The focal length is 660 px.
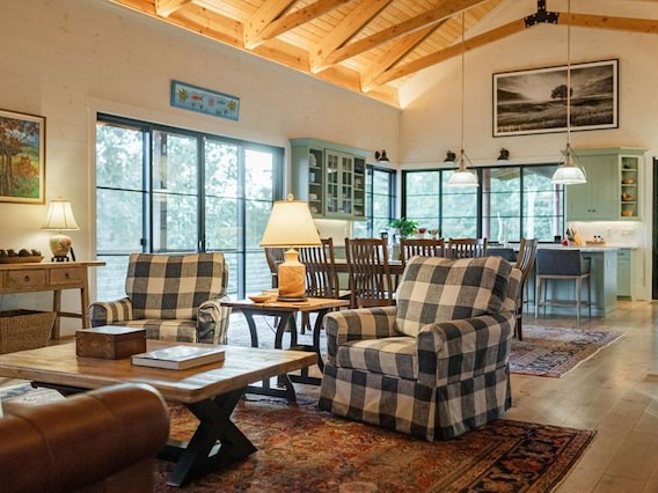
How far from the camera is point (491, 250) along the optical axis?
8486 mm

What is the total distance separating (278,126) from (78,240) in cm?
349

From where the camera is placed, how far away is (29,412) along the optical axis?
129 centimetres

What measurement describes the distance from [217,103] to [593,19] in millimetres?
5596

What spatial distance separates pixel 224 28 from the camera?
7745 mm

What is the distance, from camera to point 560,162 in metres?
10.4

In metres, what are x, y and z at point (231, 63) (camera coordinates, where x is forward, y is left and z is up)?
(7.94, 1.17, 2.19)

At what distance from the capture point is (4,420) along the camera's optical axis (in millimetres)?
1211

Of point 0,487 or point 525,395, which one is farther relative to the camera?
point 525,395

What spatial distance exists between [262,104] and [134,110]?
219 cm

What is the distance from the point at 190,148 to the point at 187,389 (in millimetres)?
5554

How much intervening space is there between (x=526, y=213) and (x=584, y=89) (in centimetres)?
213

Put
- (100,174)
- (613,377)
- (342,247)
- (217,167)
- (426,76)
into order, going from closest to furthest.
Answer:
(613,377) → (100,174) → (217,167) → (342,247) → (426,76)

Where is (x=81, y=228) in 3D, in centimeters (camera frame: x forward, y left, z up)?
(612, 227, 16)

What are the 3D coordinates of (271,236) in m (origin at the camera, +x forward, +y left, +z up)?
(3.99, 0.34, 0.06)

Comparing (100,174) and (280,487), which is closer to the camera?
(280,487)

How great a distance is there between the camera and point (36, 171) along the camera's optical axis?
5.71 m

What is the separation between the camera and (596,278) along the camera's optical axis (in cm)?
804

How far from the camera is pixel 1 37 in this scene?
17.9ft

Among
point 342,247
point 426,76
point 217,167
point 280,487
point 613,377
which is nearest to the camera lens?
point 280,487

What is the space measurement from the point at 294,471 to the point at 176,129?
5279mm

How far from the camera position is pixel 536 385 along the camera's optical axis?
14.0 ft
